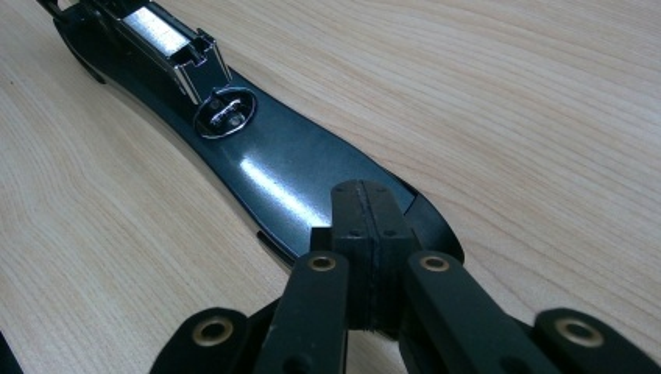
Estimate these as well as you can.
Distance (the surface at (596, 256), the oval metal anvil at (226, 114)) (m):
0.149
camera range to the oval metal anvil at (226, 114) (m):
0.141
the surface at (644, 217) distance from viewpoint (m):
0.123
